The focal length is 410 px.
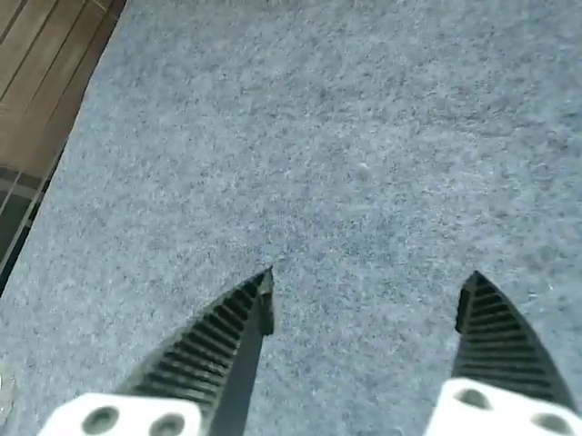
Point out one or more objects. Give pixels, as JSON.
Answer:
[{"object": "wooden floor", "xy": [45, 72]}]

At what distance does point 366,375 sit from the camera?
0.19m

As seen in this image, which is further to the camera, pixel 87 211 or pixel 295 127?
pixel 87 211

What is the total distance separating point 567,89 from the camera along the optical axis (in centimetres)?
18.5

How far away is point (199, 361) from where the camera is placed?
92mm

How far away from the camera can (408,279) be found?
0.20 metres

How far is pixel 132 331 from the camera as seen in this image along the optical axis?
0.27 metres

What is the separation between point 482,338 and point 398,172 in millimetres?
129

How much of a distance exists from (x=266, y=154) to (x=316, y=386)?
0.14 meters

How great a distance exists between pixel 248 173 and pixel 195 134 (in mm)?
62

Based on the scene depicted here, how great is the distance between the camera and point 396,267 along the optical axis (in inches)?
7.89

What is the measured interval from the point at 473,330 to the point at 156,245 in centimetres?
22.8

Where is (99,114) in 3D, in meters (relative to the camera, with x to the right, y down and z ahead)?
(-0.169, -0.091, 0.363)

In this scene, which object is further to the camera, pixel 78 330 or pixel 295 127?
pixel 78 330

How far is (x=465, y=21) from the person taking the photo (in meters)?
0.22

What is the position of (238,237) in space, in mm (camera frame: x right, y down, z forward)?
(-32, 12, 251)

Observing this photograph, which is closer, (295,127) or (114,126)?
(295,127)

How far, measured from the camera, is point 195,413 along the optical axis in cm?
7.4
